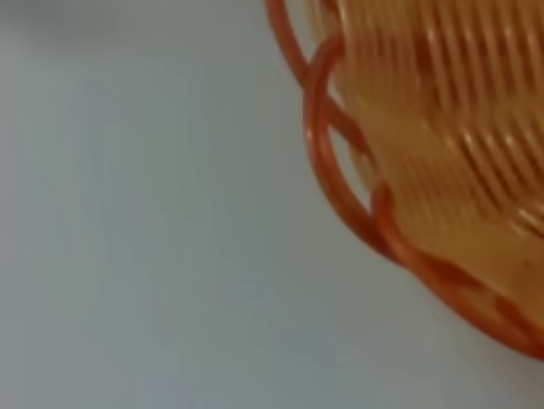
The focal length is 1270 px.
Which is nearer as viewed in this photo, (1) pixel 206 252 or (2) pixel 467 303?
(2) pixel 467 303

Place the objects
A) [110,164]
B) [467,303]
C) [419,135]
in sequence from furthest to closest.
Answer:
[110,164]
[419,135]
[467,303]

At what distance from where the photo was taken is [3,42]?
0.261 m

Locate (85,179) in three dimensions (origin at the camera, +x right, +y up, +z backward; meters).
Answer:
(-0.035, 0.005, -0.248)

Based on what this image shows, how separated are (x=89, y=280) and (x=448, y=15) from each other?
8.2 centimetres

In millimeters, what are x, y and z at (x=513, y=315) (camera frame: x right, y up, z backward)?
(36, -16, -185)

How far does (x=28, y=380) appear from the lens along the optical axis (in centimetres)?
23.4

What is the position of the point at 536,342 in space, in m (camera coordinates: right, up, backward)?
(0.038, -0.020, -0.180)

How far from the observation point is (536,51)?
0.234 m

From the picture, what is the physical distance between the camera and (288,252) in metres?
0.237

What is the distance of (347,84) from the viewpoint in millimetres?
207

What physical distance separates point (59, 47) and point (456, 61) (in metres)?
0.080

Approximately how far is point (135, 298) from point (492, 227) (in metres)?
0.068

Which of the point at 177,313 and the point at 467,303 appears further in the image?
the point at 177,313

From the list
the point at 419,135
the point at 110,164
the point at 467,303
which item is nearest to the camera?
the point at 467,303

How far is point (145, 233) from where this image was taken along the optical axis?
9.52 inches

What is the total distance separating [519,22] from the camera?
0.777ft

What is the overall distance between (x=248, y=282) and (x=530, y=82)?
0.209 feet

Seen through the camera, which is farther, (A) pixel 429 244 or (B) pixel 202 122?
(B) pixel 202 122

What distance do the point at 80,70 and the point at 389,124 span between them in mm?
72

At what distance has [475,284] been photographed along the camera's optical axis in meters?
0.189

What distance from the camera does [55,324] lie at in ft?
0.778

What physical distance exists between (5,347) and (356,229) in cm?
7.9
